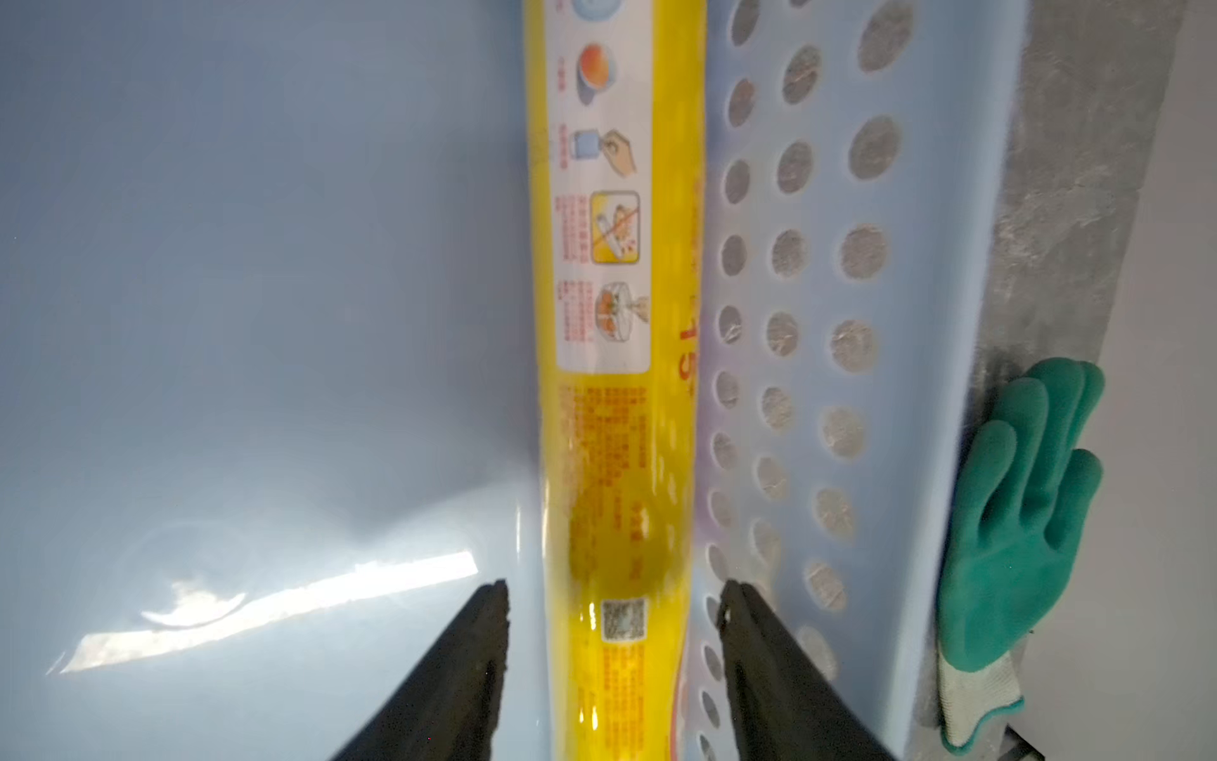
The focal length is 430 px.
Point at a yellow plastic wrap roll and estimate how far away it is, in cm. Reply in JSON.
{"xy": [615, 54], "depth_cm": 7.4}
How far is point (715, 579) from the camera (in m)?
0.106
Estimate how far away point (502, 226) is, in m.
0.108
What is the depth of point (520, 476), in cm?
12.3
